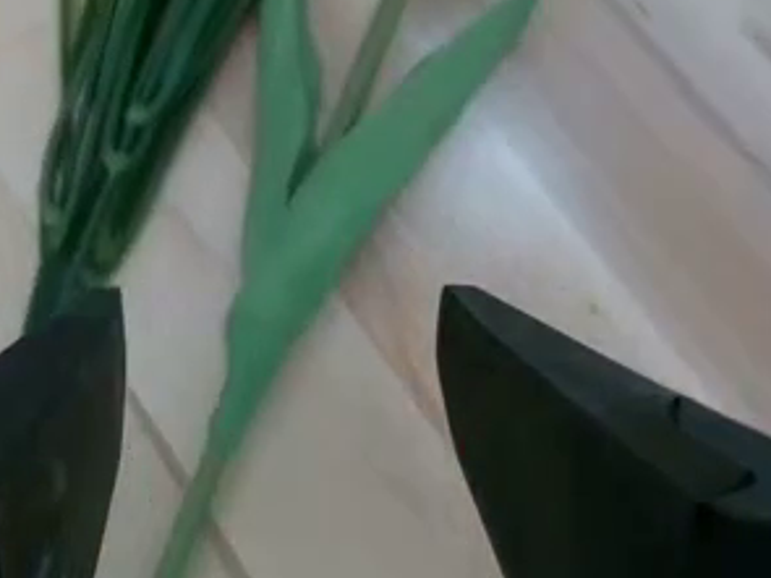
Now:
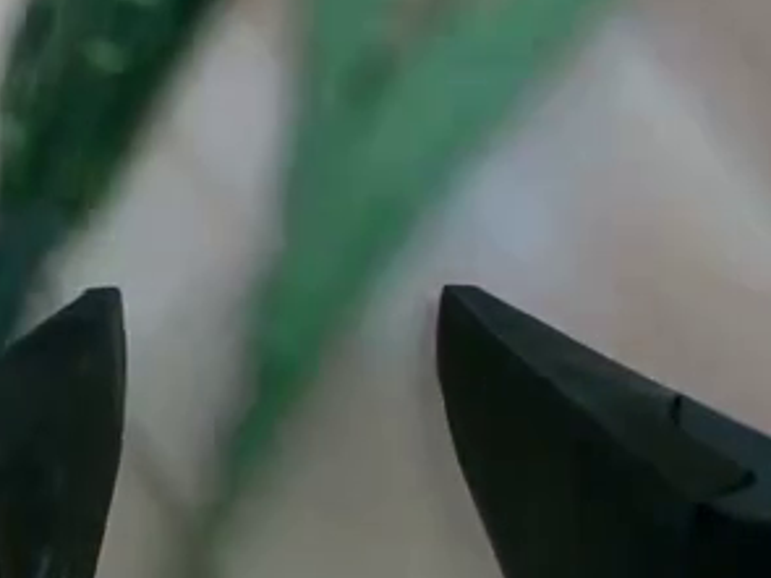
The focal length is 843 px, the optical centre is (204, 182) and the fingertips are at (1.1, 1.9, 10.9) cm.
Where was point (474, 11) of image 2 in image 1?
[381, 108]
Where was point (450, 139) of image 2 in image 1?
[368, 206]
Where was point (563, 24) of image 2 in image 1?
[449, 116]
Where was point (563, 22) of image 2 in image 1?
[449, 114]
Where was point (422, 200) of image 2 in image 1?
[350, 254]
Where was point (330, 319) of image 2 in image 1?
[284, 340]
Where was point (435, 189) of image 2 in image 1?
[359, 246]
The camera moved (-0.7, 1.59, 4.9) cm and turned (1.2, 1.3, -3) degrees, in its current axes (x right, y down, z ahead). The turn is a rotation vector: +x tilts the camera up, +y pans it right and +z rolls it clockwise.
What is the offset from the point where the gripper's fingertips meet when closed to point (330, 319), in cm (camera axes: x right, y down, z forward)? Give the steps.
In image 1: (284, 340)
Lens distortion: small
With the camera's turn undone = (284, 340) rotated by (-1.2, -1.3, 3) degrees = (256, 362)
Shift in x = 256 - 330 = -74 px
Pixels from centre = 256 - 204 = 52 px
Depth = (focal length * move right - pixels from centre * move ahead) / shift = (843 * (-0.7) - 52 * 4.9) / (-74) = (-590.1 - 254.8) / (-74) = -844.9 / (-74) = 11.4 cm
Right of the camera = (x - centre x) * depth / focal length = (330 - 204) * 11.4 / 843 = 1.7 cm
Down from the camera = (y - centre y) * depth / focal length = (319 - 182) * 11.4 / 843 = 1.9 cm
Offset = (right, down, depth) - fingertips = (1.7, 1.9, 11.4) - (1.1, 1.9, 10.9) = (0.6, 0.0, 0.5) cm
Between the fingers? yes
